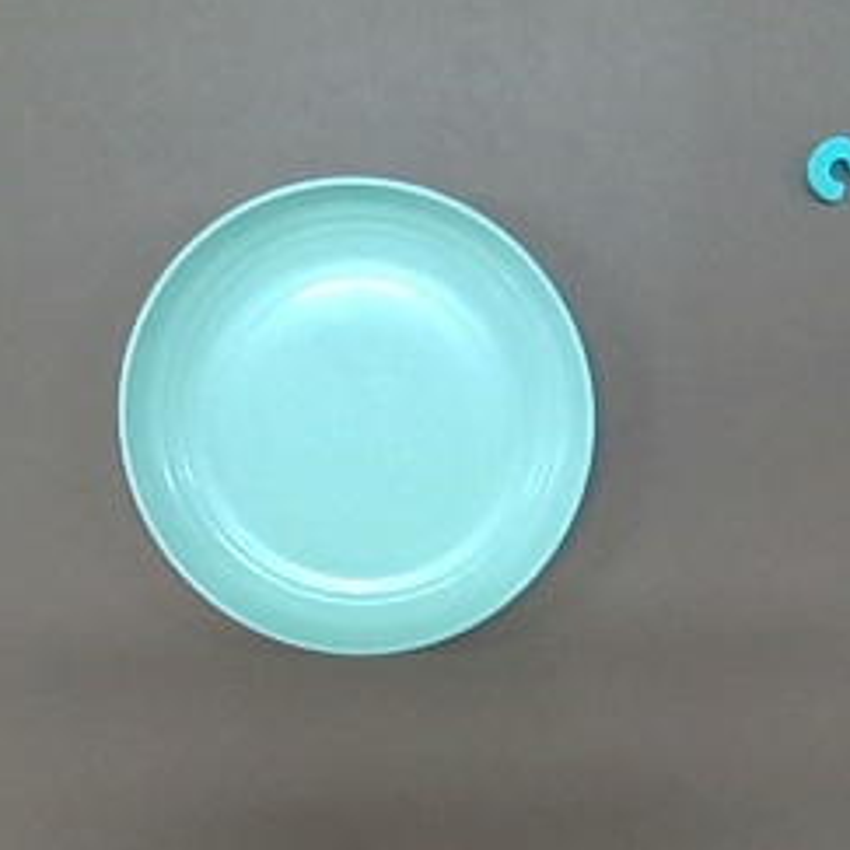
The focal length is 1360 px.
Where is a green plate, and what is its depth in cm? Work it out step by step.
Position in the image: (358, 397)
Edges: (120, 416), (592, 416)
Size in the image = 592 - 120 = 472 px
Actual size: about 19.6 cm
Depth = focal length * actual size / size in the image = 1360 * 19.6 / 472 = 56.5 cm
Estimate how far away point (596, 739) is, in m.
0.619
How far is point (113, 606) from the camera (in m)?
0.608
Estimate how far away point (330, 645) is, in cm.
58.4
